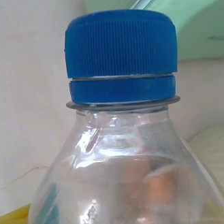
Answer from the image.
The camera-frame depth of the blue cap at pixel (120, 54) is 7.2 cm.
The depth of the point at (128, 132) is 7.7 cm.
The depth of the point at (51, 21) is 30.8 cm.
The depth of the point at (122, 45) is 7.2 cm.
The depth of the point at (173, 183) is 7.0 cm.
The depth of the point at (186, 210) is 6.7 cm.
